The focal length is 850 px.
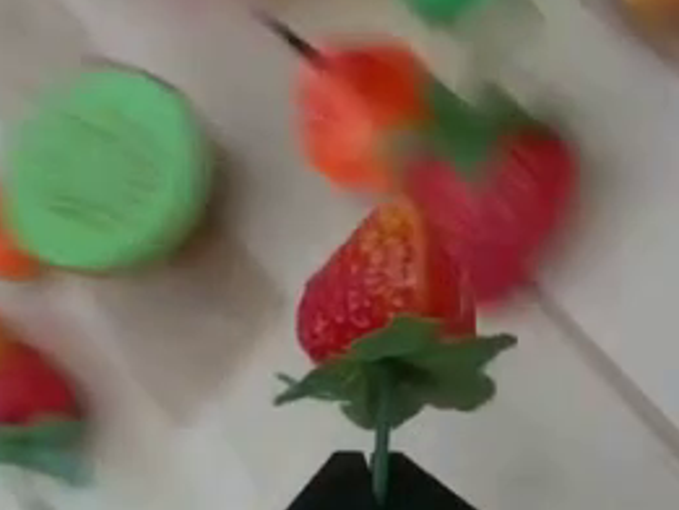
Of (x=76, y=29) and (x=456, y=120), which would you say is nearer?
(x=456, y=120)

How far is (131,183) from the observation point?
0.192 m

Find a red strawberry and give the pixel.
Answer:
[383, 295]

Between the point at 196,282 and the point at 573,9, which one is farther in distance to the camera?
the point at 196,282

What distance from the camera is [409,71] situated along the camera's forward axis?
0.555 ft

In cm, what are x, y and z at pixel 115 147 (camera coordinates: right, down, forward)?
(-5.1, -2.4, 19.4)

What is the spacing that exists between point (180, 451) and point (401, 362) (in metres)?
0.119

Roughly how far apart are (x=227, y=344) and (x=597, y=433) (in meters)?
0.090

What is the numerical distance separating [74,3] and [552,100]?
158 millimetres

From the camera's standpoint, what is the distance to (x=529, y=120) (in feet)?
0.503

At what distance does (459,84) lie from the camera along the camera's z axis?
185 millimetres

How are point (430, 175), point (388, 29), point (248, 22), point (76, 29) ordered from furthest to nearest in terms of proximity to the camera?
point (76, 29) > point (248, 22) > point (388, 29) > point (430, 175)

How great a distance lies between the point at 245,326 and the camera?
20.2cm

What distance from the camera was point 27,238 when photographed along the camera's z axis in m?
0.194

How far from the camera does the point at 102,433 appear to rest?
222 millimetres

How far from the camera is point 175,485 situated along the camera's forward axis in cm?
20.5

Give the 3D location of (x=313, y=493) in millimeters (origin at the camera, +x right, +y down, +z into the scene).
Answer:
(-3, 25, 88)
